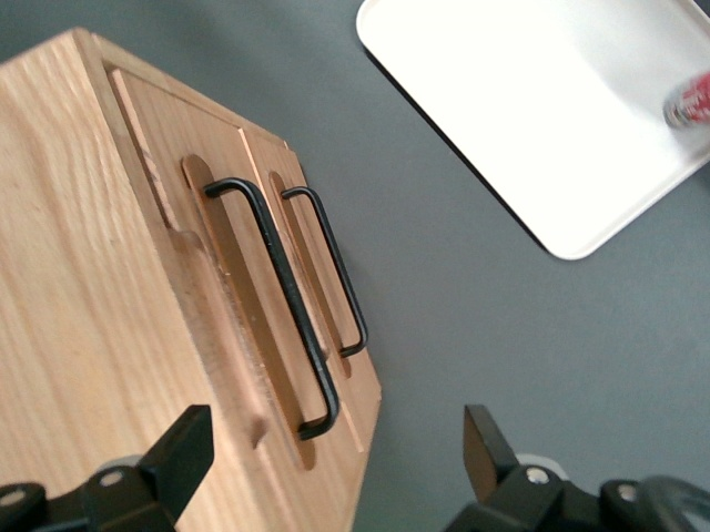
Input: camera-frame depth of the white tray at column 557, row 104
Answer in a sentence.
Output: In camera coordinates, the white tray at column 557, row 104 has a depth of 47.7 centimetres.
